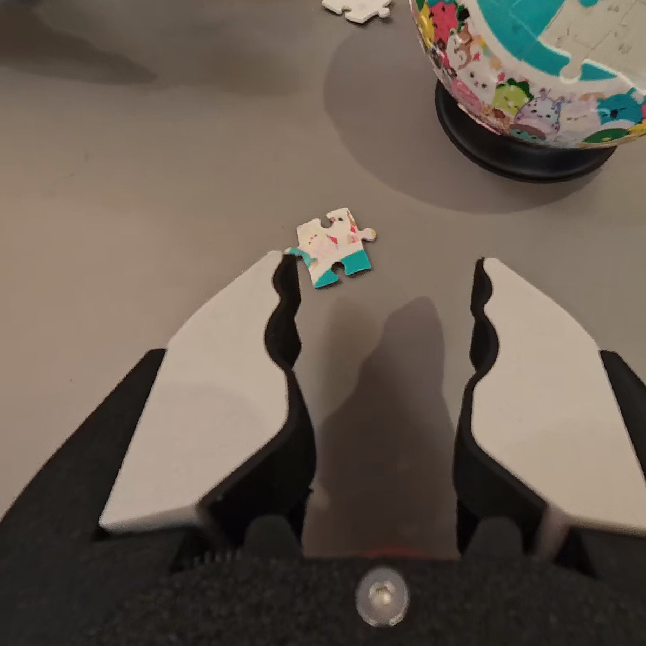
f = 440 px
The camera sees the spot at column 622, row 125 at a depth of 12.1 cm.
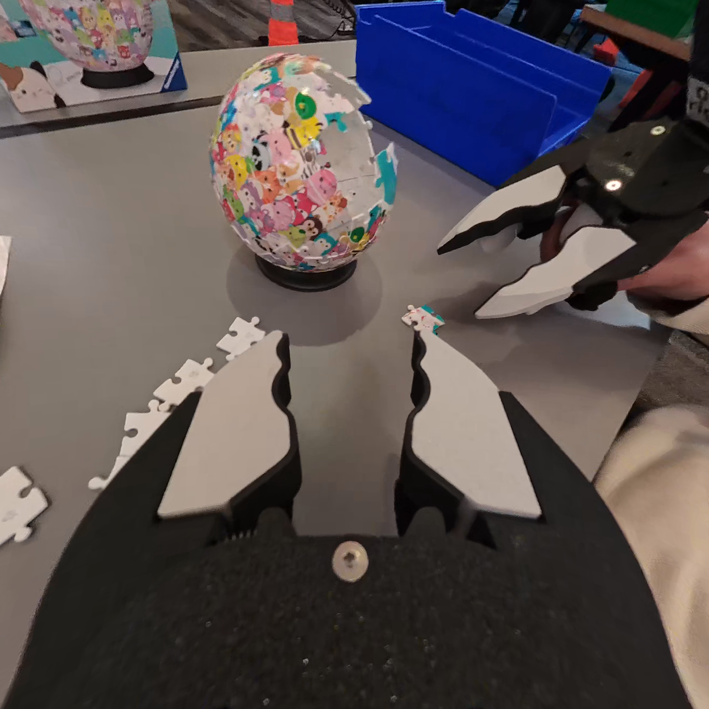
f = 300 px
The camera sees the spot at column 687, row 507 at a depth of 21.2 cm.
